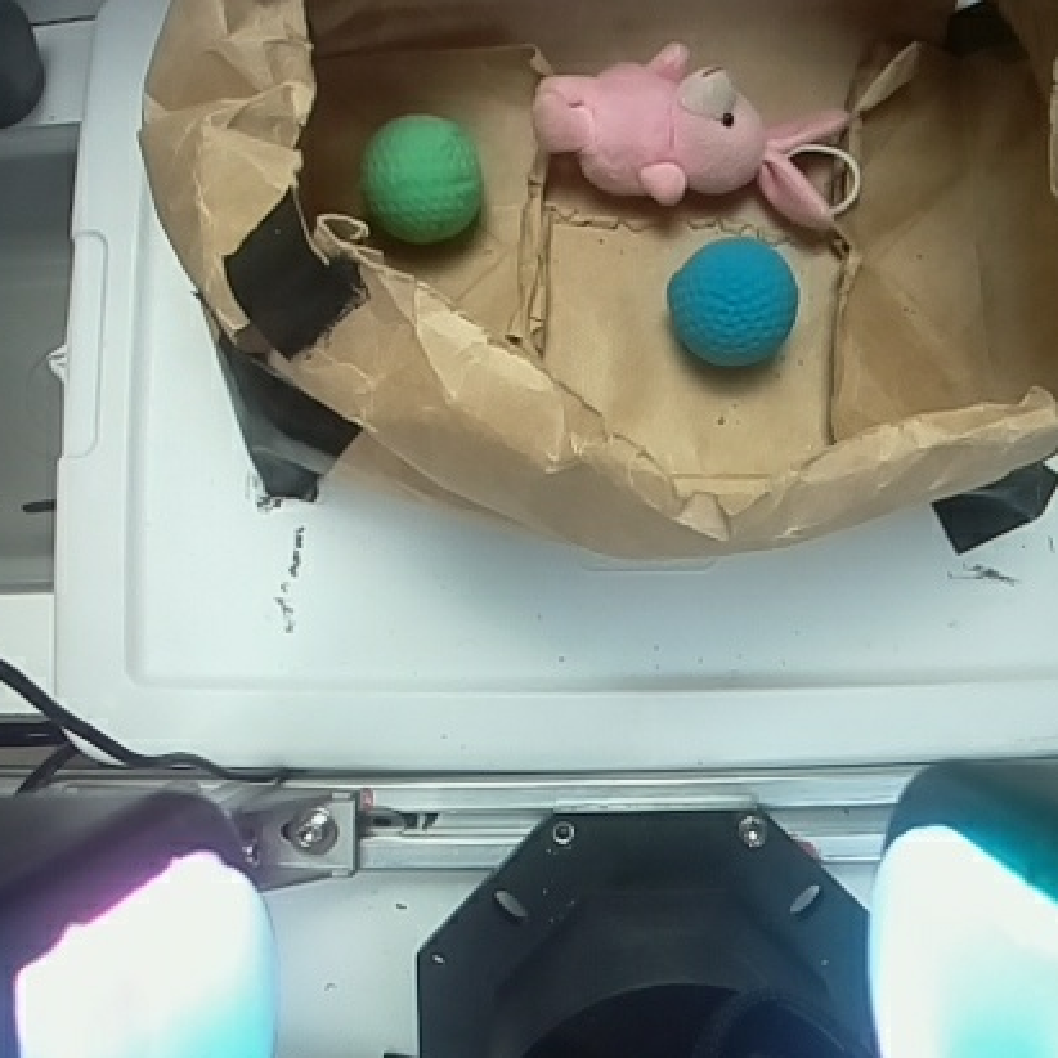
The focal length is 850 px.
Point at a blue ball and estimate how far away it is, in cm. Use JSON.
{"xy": [732, 299], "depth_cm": 26.8}
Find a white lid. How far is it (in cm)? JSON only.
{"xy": [662, 624], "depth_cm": 28.8}
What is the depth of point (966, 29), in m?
0.285
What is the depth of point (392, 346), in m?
0.177
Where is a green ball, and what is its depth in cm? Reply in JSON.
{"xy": [426, 176], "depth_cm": 28.1}
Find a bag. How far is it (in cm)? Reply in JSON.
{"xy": [608, 467], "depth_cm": 17.1}
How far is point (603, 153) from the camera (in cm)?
27.5
